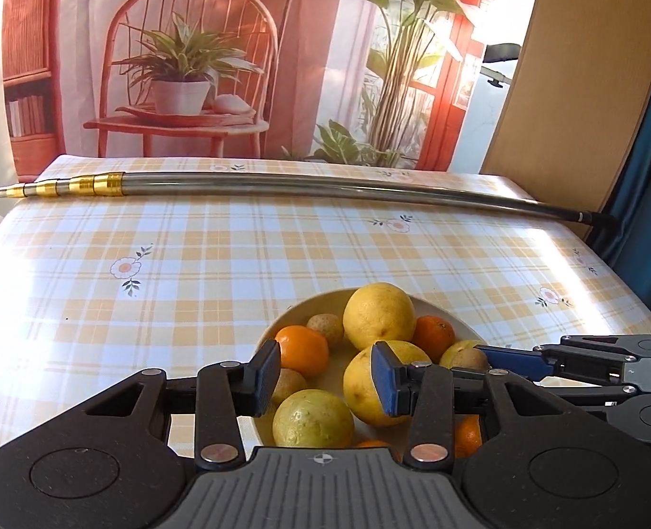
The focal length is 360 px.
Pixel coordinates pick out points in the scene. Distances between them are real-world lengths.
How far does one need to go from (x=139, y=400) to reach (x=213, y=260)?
26.9 centimetres

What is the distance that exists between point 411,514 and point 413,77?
88.9cm

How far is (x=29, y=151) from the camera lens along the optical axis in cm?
66.5

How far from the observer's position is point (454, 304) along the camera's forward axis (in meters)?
0.347

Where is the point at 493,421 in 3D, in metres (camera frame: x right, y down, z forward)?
(0.041, 0.038, 0.073)

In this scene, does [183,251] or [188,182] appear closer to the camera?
[183,251]

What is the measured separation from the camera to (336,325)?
26.2 centimetres

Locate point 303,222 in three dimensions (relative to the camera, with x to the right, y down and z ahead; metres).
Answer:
(-0.026, -0.049, 0.413)

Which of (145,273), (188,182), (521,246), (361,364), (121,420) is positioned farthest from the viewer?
(521,246)

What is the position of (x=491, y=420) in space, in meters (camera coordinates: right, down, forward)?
(0.041, 0.038, 0.075)

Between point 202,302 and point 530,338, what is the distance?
0.324 metres

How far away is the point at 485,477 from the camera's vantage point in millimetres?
50

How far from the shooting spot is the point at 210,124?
76.4 centimetres

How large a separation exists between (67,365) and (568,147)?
35.66 inches

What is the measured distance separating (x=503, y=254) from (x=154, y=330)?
0.427m

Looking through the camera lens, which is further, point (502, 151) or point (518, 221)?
point (502, 151)

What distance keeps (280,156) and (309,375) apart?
0.727m

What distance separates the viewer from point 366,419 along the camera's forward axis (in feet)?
0.660

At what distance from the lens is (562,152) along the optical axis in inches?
25.09

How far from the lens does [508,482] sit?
4.8 centimetres

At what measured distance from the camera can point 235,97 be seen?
0.738 metres

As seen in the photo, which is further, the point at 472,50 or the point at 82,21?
the point at 472,50

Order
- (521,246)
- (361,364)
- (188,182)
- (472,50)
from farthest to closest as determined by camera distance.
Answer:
1. (472,50)
2. (521,246)
3. (188,182)
4. (361,364)
